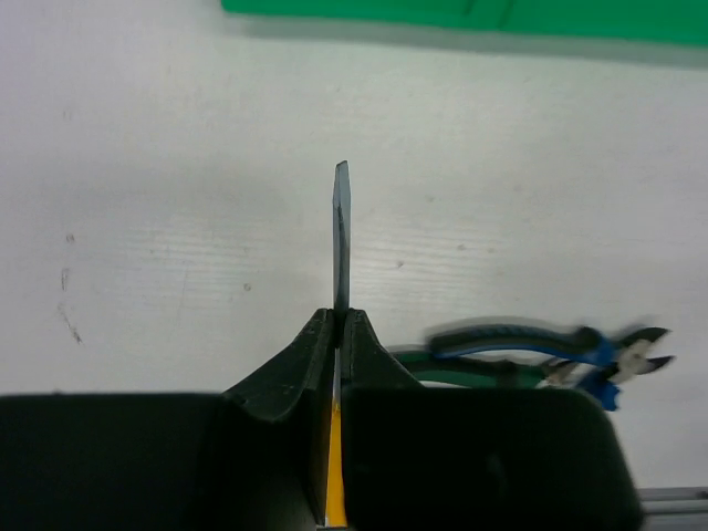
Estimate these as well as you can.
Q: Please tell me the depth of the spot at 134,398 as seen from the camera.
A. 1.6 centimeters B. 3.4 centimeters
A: B.
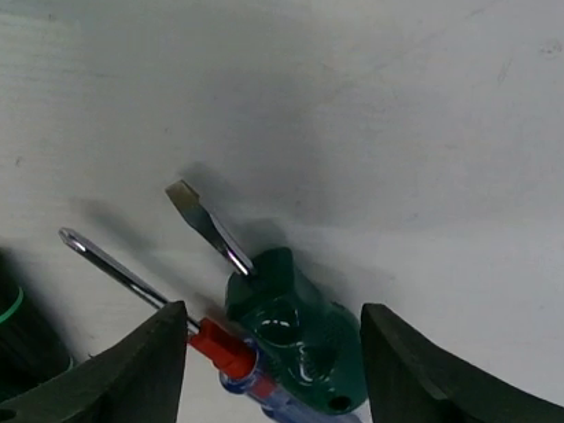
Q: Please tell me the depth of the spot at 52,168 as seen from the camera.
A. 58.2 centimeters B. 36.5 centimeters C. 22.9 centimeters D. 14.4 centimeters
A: D.
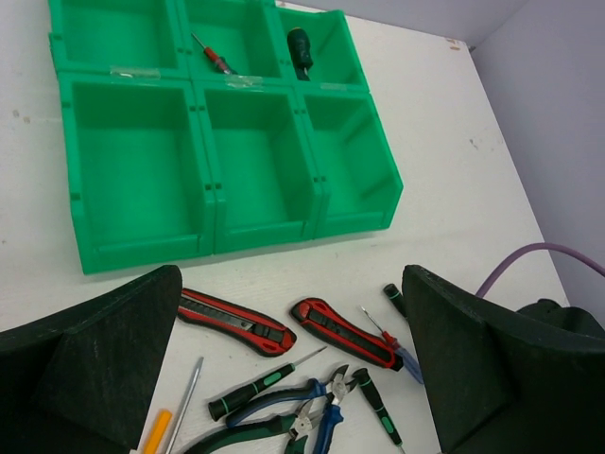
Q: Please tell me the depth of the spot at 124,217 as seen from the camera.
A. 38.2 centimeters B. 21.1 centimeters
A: A.
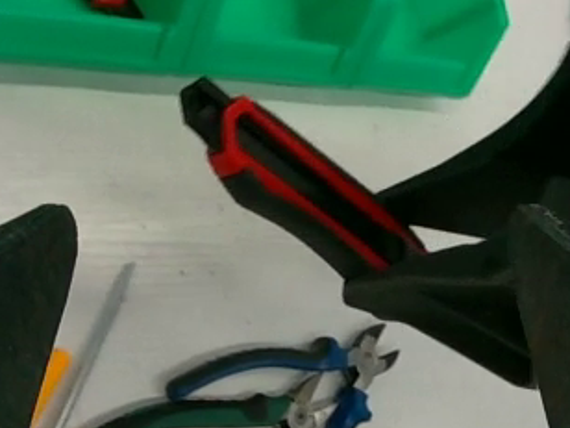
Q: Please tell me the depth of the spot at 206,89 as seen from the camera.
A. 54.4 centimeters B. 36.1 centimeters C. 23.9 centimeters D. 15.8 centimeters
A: C.
